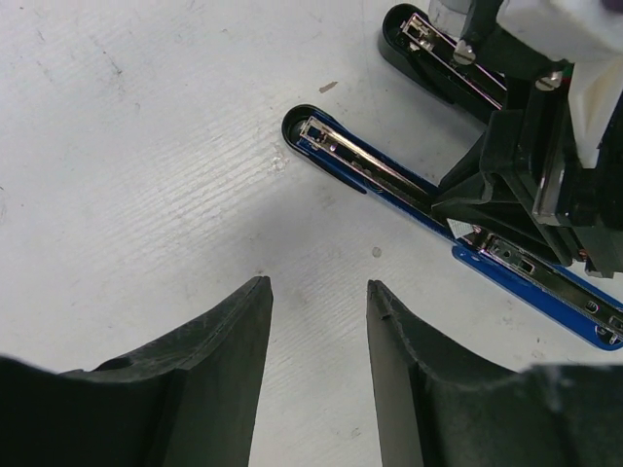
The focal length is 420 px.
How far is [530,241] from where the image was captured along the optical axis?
211mm

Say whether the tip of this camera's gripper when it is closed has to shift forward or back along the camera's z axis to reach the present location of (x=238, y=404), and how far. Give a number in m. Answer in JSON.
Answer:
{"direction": "back", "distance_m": 0.049}

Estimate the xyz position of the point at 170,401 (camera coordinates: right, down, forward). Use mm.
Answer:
(-20, 23, 59)

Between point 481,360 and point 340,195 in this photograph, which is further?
point 340,195

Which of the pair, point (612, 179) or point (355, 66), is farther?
point (355, 66)

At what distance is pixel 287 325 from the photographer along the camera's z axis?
278mm

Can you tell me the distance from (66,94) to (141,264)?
107 mm

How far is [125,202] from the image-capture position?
26.0 cm

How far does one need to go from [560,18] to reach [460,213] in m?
0.159

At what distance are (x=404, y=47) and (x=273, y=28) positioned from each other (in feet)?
0.265

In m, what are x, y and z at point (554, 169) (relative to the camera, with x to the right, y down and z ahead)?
(0.074, -0.019, 0.124)

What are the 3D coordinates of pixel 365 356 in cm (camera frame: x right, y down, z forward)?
(3.7, 8.4, 28.5)

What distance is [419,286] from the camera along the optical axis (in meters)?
0.283

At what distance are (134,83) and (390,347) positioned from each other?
23.5 cm

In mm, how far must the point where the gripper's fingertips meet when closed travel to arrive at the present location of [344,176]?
117

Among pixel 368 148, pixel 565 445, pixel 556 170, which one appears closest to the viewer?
pixel 565 445

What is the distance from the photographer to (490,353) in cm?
29.3

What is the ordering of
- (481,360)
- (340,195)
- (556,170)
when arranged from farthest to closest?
(340,195)
(556,170)
(481,360)

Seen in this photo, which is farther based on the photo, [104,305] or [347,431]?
[347,431]

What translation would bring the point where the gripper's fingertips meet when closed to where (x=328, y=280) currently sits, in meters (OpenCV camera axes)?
(0.009, 0.012, 0.128)

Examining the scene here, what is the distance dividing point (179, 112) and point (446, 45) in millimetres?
163

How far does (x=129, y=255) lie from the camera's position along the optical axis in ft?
0.866

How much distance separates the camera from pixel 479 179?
0.613 ft

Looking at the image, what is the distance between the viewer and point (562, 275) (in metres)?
0.264

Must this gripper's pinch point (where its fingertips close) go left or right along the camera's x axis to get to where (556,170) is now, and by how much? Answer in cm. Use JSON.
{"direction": "right", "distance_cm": 7.2}

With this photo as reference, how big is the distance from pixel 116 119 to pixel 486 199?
0.213m

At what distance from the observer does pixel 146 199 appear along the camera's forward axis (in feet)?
0.858
